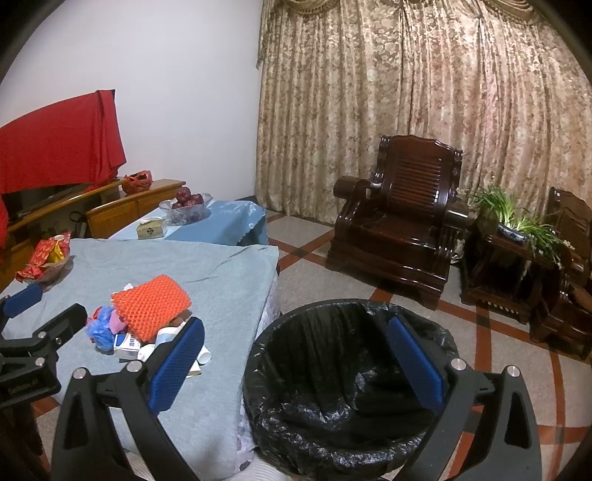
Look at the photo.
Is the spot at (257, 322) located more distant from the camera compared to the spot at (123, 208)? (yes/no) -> No.
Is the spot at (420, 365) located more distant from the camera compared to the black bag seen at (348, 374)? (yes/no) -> No.
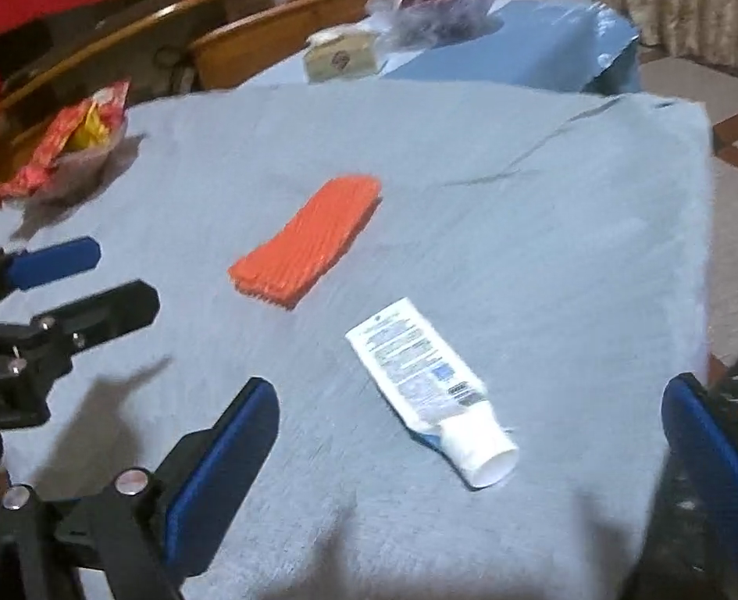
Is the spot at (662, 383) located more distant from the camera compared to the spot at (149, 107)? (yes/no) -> No.
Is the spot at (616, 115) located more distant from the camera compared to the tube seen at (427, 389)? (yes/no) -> Yes.
